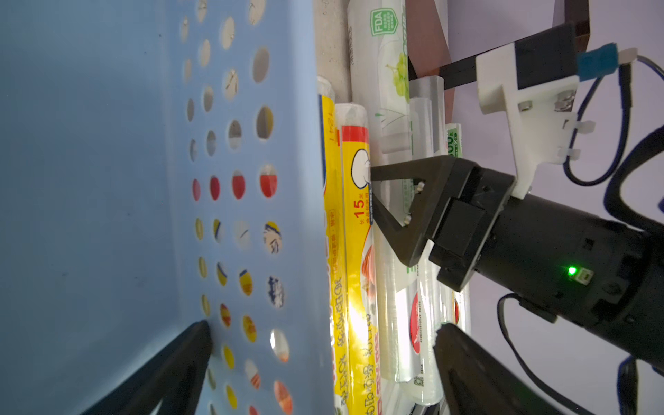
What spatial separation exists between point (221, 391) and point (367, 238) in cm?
11.3

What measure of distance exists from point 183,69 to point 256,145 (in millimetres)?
58

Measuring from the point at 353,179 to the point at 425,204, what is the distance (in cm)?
4.9

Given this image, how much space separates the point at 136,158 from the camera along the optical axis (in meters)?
0.10

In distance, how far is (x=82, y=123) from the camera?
0.09m

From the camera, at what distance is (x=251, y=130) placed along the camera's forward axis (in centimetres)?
6.8

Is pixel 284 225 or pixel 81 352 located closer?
pixel 284 225

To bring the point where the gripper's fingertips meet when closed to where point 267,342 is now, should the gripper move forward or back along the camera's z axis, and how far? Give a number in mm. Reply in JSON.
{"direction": "back", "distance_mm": 24}

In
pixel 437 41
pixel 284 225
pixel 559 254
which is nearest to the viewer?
pixel 284 225

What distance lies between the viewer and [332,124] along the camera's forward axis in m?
0.15

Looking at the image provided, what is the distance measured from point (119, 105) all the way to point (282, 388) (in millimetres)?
115

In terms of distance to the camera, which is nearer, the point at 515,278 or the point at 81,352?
the point at 81,352

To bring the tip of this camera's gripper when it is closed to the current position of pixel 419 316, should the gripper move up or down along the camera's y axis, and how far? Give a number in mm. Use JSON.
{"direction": "down", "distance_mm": 54}

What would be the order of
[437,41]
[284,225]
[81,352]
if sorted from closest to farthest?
1. [284,225]
2. [81,352]
3. [437,41]

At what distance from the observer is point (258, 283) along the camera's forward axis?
0.07 metres

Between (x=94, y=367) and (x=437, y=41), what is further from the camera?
(x=437, y=41)

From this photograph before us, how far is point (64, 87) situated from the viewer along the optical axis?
8.2 centimetres

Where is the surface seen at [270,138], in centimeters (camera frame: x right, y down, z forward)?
(-1.5, -1.7, 6.3)

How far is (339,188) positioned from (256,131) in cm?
9.3

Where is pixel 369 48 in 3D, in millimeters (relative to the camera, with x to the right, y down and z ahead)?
(35, -120, 192)

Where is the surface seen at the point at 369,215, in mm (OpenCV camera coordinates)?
(31, 7, 168)

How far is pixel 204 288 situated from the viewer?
9.5 cm

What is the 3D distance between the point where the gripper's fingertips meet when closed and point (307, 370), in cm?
3.5

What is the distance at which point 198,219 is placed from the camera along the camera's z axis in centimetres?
9.5

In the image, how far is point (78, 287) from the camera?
0.09 meters

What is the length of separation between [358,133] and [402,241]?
0.248ft

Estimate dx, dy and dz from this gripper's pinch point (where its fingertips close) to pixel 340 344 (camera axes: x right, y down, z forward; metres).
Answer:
(0.009, 0.037, 0.060)
